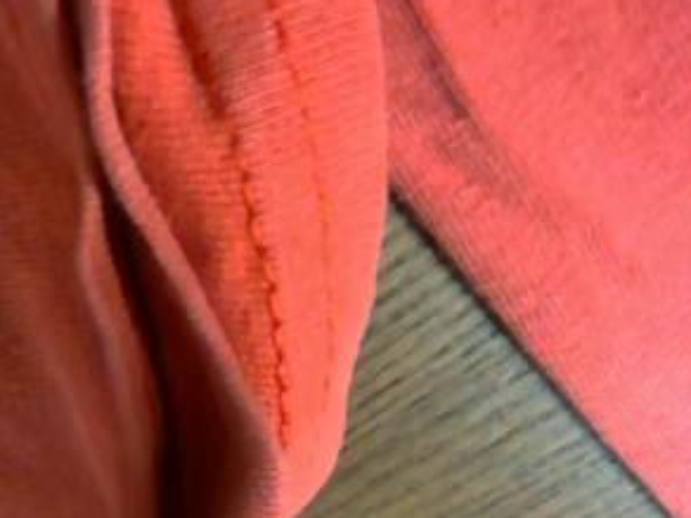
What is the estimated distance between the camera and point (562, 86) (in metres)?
0.074

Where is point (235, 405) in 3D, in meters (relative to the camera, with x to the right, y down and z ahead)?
(-0.011, 0.015, 0.077)

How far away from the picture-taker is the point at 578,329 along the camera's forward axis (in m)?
0.085

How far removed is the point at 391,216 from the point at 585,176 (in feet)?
0.059

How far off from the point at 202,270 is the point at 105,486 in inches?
1.12

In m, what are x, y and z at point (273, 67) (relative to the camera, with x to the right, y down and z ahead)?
(-0.007, -0.017, 0.070)

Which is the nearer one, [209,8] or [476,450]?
[209,8]

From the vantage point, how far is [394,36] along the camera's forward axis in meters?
0.071

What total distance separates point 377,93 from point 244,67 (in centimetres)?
1.2

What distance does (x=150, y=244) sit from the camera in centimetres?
7.2

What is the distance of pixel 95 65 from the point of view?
0.067 m

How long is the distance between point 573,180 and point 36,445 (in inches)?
2.41

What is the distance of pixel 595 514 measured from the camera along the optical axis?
0.097 m

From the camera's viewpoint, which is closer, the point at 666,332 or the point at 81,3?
the point at 81,3

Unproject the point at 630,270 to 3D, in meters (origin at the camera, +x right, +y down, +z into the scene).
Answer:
(0.028, 0.001, 0.084)

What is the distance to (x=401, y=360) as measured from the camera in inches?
3.37

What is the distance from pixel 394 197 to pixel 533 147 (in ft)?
0.043

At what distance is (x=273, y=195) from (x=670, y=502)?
0.061 meters

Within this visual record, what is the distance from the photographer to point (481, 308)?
85mm

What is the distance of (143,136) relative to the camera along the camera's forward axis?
2.77 inches

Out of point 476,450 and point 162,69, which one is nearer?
point 162,69
